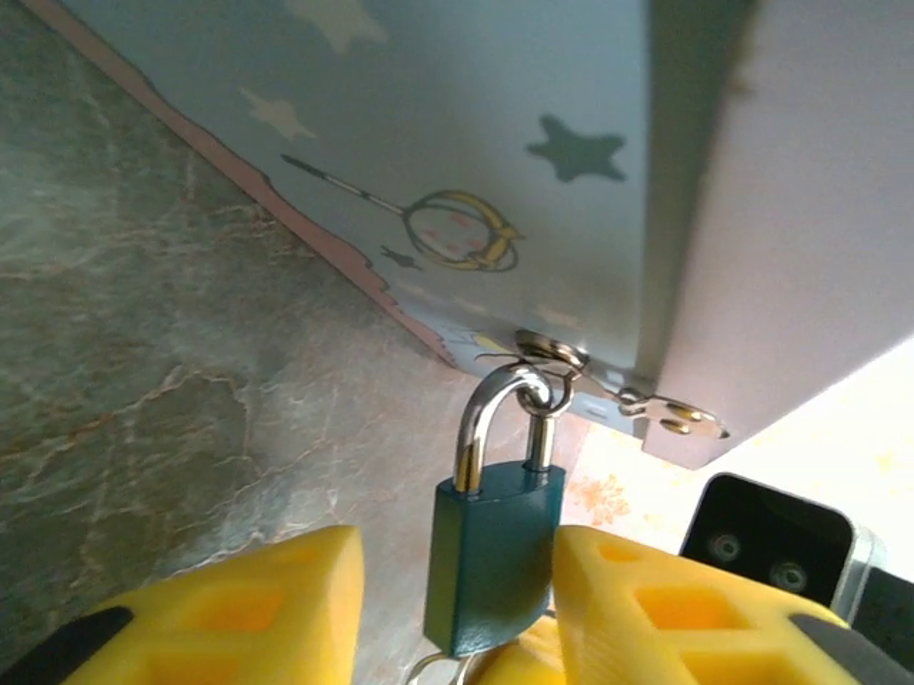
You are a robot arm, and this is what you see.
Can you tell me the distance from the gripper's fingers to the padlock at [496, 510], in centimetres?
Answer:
The padlock at [496, 510] is 1.4 cm away.
